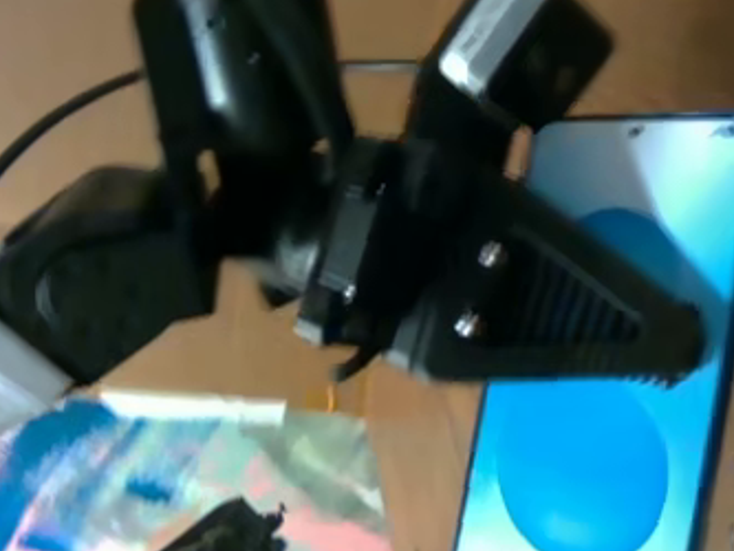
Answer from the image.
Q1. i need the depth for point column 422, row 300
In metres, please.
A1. It's about 0.218 m away.

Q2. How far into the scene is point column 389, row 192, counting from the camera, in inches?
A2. Depth: 8.1 in.

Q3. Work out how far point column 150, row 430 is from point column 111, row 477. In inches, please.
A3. It's about 3.6 in.

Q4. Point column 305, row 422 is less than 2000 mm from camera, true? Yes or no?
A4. yes

